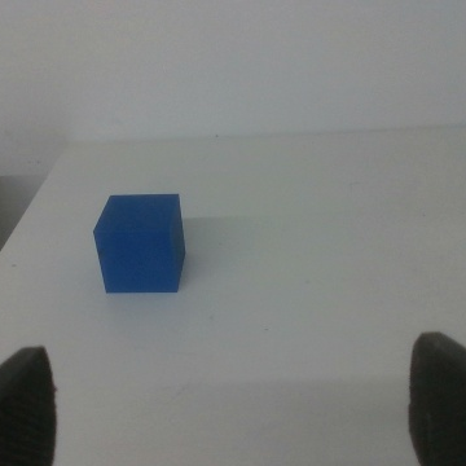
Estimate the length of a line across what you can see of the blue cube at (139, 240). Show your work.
Actual size ≈ 6.5 cm
Edge pixels: (139, 196), (139, 291)
Size in pixels = 291 − 196 = 95 px
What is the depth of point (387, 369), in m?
0.32
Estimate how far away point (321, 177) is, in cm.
53.5
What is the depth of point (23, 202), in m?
0.69
